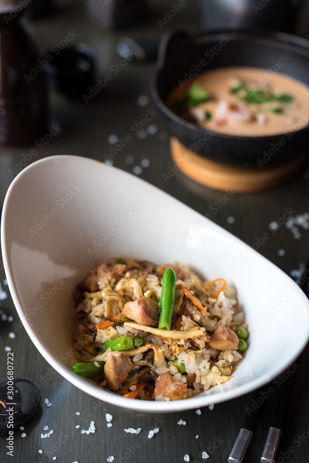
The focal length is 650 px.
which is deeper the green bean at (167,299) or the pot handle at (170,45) pot handle
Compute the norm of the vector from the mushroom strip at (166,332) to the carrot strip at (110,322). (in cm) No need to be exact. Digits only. 4
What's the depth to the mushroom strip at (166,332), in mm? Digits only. 397
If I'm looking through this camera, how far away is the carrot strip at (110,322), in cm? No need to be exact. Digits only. 41
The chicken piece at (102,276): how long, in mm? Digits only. 33
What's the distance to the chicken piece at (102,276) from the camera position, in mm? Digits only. 447
